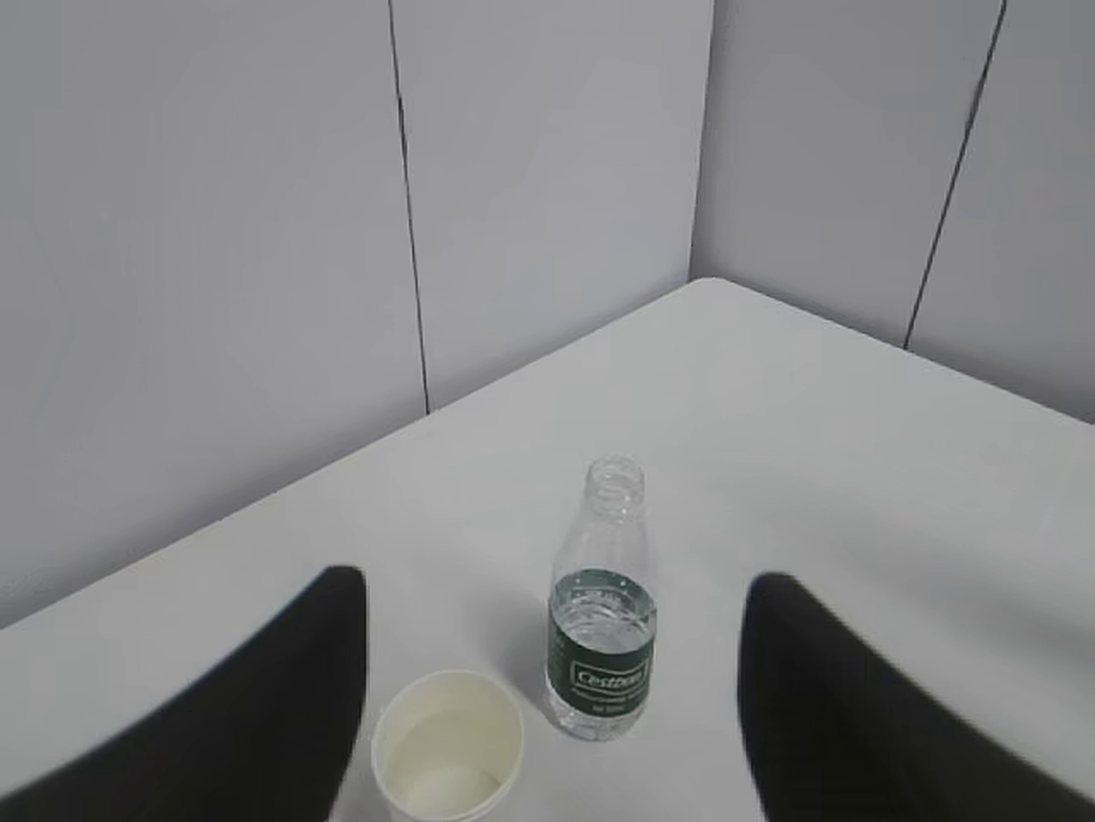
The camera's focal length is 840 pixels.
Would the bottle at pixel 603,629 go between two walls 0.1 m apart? Yes.
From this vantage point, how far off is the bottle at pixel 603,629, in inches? ~17.6 in.
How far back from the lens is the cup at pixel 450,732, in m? ~0.436 m.
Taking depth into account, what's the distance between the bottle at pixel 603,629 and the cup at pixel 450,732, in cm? ~9.4 cm.
